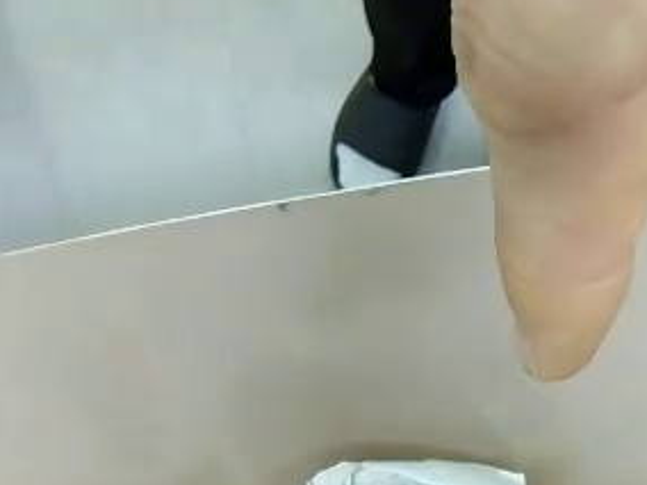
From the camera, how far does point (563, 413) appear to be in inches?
6.75

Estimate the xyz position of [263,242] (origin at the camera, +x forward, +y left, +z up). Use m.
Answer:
(0.176, 0.013, 0.000)

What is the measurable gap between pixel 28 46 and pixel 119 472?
1.037m

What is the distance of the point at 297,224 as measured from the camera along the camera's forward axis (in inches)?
6.91

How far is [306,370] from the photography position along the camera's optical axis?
6.84 inches

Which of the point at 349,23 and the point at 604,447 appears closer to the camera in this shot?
the point at 604,447

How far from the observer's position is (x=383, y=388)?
0.568ft

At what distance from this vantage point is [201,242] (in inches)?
6.94

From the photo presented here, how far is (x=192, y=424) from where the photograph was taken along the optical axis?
0.570 feet

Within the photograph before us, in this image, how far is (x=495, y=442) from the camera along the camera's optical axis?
0.563 feet

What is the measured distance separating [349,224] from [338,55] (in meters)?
0.928

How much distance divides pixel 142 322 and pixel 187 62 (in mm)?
948

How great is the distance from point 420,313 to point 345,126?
0.873m

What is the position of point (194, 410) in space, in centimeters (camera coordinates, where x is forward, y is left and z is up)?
(17.4, 2.8, -3.6)

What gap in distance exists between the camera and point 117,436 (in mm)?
174

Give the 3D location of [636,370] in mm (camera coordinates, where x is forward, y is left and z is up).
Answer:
(172, -69, -27)

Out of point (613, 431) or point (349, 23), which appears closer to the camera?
point (613, 431)

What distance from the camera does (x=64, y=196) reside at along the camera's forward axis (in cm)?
107.0

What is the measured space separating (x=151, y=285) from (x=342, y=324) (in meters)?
0.042

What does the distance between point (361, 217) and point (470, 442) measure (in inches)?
2.11
